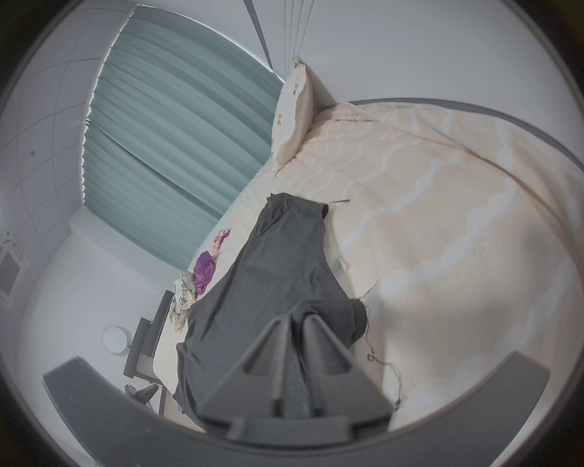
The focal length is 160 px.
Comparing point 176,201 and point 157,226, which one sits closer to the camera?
point 176,201

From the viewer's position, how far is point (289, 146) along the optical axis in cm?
54.1

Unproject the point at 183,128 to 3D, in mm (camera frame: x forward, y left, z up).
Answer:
(1182, 1065, 1039)

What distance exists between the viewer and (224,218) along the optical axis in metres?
1.253

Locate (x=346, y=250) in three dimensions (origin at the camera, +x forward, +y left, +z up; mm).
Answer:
(165, -60, -18)

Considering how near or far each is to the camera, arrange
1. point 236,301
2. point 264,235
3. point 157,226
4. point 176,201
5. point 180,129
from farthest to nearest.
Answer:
point 157,226 > point 176,201 > point 180,129 > point 264,235 > point 236,301

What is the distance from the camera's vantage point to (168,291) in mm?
2255

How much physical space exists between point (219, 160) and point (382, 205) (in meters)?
1.703

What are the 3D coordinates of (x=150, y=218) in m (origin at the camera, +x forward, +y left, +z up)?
(1.748, 1.989, 0.219)

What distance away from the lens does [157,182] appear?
4.815 ft

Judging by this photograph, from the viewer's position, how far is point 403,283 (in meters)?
0.099

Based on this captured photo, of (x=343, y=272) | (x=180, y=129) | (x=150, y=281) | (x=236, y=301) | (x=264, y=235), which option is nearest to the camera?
(x=343, y=272)

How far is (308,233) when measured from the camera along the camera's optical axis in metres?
0.226

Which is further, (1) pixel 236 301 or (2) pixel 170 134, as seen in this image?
(2) pixel 170 134

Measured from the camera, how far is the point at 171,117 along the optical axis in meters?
1.085

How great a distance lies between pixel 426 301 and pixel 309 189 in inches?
11.01

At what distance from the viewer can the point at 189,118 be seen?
3.724 feet

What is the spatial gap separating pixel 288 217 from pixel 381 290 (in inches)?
9.15

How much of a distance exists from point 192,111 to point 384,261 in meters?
1.832

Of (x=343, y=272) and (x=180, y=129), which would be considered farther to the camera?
(x=180, y=129)

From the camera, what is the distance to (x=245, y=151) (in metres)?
1.419

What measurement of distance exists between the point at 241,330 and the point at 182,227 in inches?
87.04

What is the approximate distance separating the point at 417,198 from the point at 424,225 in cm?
3.4
